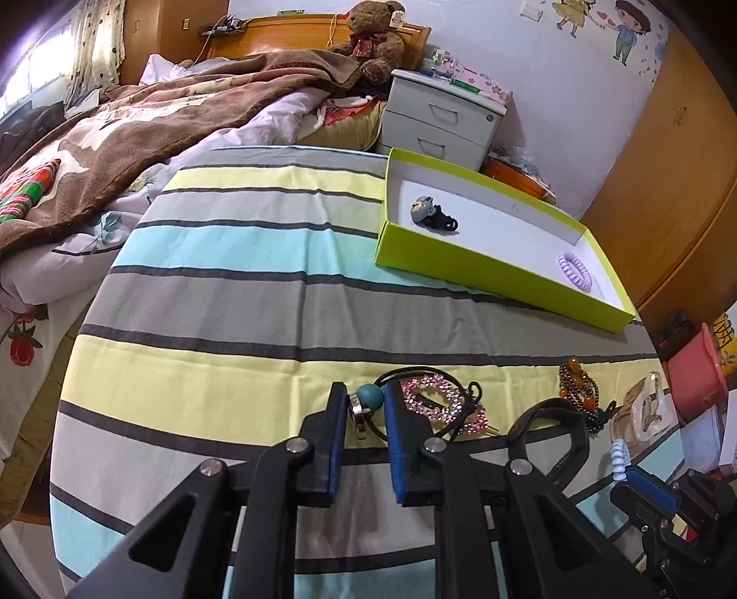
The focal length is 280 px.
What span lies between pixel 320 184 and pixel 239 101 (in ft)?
2.075

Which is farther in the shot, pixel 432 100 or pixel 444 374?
pixel 432 100

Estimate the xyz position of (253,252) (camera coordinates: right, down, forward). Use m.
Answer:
(-0.074, -0.043, 0.175)

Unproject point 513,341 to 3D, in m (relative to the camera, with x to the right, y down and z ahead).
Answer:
(0.103, 0.017, 0.177)

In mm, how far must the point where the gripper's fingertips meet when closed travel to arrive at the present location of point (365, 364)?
18

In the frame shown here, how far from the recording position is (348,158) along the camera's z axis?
0.285 meters

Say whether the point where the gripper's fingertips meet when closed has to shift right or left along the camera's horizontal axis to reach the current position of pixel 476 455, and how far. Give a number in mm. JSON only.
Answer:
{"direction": "right", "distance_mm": 59}

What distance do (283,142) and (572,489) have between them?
677mm

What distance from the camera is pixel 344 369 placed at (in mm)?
142

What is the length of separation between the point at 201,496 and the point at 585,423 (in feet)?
0.663

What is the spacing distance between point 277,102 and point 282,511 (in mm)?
748

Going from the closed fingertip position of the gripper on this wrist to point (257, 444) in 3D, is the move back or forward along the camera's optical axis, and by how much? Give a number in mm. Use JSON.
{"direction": "back", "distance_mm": 19}

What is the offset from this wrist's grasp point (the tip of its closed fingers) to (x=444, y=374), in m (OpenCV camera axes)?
(0.044, -0.004, 0.018)

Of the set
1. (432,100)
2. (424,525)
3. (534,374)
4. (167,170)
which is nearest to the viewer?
(424,525)

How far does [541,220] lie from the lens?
0.288 m

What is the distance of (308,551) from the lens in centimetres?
8.8

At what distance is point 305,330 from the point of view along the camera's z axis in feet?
0.494

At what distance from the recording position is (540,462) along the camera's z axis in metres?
0.129

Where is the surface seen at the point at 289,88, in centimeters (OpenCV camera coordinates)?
(-19.4, -59.4, 53.9)

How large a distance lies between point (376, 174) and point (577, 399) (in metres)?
0.276

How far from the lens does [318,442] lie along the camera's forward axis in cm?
8.0

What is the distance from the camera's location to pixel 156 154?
31.7 cm

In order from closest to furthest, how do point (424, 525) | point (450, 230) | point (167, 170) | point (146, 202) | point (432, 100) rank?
1. point (424, 525)
2. point (450, 230)
3. point (146, 202)
4. point (167, 170)
5. point (432, 100)

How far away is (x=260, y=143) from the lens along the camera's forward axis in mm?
440

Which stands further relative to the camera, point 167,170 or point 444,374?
point 167,170

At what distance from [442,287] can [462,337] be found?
0.040 m

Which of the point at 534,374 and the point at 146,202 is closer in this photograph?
the point at 534,374
